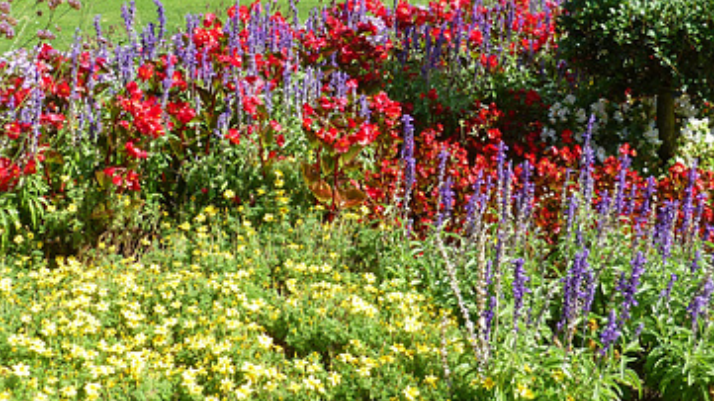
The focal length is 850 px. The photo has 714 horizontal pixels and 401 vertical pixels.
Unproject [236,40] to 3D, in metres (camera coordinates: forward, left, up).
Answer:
(5.94, 0.84, 1.12)

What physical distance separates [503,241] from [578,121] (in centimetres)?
253

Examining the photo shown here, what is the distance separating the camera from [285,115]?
5.51 metres

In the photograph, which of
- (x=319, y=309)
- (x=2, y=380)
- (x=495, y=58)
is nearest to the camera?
(x=2, y=380)

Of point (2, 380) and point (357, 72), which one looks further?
point (357, 72)

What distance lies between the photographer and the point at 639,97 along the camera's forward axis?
5.81 meters

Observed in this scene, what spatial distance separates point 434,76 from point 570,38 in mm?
1138

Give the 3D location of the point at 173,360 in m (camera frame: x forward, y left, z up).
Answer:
(3.49, 0.73, -0.64)

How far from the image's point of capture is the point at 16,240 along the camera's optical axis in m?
4.39

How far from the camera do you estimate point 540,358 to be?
3367mm

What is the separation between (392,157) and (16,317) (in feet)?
7.88

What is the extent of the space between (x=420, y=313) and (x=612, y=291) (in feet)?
2.97

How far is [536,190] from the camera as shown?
16.5 feet

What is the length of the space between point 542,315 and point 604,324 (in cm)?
62

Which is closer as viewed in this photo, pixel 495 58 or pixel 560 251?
pixel 560 251

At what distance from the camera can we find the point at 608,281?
393cm

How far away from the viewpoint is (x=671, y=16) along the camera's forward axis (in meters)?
5.25

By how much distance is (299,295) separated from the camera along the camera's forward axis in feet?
13.0

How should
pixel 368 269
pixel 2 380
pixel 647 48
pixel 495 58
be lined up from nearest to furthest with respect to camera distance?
pixel 2 380, pixel 368 269, pixel 647 48, pixel 495 58

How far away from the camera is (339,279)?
164 inches

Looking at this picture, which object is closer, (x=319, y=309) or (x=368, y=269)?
(x=319, y=309)

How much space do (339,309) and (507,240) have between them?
843 mm

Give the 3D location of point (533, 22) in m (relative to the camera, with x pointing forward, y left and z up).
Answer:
(6.94, -1.46, 1.47)
